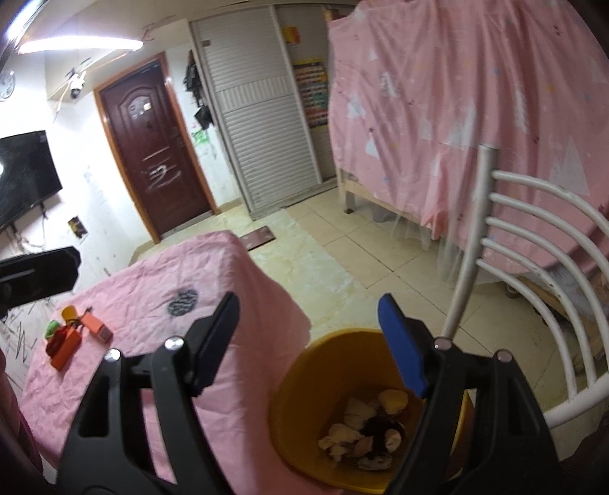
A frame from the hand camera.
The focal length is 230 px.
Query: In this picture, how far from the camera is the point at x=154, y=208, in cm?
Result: 226.4 cm, roughly.
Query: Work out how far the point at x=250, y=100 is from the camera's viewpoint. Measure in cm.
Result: The point at x=250, y=100 sits about 168.0 cm away.
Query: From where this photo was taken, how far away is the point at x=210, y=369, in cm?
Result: Approximately 7.2 cm.
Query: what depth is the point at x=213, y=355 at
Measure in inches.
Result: 3.0 in from the camera.
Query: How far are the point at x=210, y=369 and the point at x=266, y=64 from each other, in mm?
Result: That's roughly 2195 mm.
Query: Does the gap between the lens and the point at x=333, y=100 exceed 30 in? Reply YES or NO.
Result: YES
